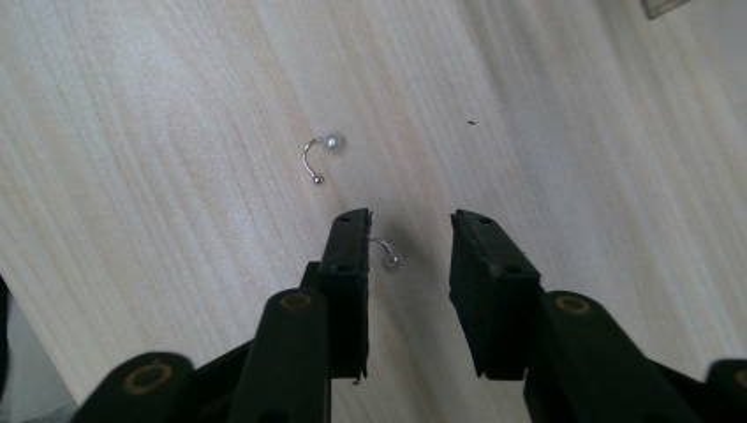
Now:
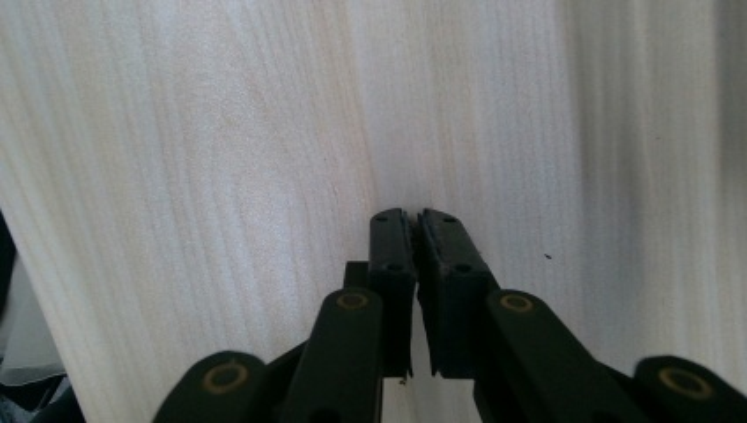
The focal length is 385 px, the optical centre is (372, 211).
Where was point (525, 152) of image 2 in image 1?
[419, 29]
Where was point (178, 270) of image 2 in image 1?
[135, 222]
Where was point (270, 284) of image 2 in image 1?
[223, 214]
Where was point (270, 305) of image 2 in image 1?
[228, 236]
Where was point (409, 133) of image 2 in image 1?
[311, 37]
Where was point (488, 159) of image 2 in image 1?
[388, 43]
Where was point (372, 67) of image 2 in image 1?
out of view
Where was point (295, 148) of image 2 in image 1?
[214, 78]
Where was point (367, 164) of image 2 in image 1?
[281, 76]
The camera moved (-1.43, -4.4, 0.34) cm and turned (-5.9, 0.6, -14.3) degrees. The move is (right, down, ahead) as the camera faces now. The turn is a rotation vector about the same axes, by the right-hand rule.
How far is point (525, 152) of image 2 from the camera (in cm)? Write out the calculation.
Match in image 1: (419, 29)
Lens distortion: small
Corrected for the turn = (419, 29) rotated by (5.9, -0.6, 14.3) degrees = (468, -3)
Shift in y = -3 - 152 = -155 px
Pixels from centre = -3 - 211 = -214 px
Depth = (focal length * move down - pixels from centre * move ahead) / shift = (385 * (-4.4) - (-214) * 0.34) / (-155) = (-1694 - (-72.76)) / (-155) = -1621.24 / (-155) = 10.5 cm
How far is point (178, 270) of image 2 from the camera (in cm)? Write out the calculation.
Match in image 1: (135, 222)
Lens distortion: small
Corrected for the turn = (135, 222) rotated by (5.9, -0.6, 14.3) degrees = (137, 122)
Shift in y = 122 - 270 = -148 px
Pixels from centre = 122 - 211 = -89 px
Depth = (focal length * move down - pixels from centre * move ahead) / shift = (385 * (-4.4) - (-89) * 0.34) / (-148) = (-1694 - (-30.26)) / (-148) = -1663.74 / (-148) = 11.2 cm
